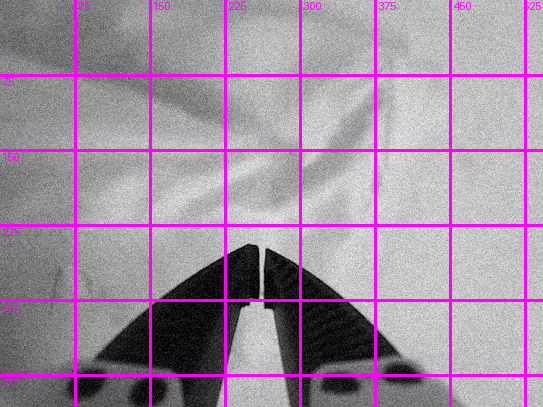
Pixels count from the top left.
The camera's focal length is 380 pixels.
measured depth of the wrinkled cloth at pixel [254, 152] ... 18 cm
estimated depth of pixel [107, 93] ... 17 cm
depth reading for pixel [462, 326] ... 22 cm
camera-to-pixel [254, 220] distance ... 20 cm
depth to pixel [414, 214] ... 20 cm
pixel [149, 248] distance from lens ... 20 cm
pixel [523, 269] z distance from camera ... 21 cm
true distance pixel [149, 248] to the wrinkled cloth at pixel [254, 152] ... 8 cm
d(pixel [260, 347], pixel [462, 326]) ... 12 cm
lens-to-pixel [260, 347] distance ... 22 cm
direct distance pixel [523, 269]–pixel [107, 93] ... 23 cm
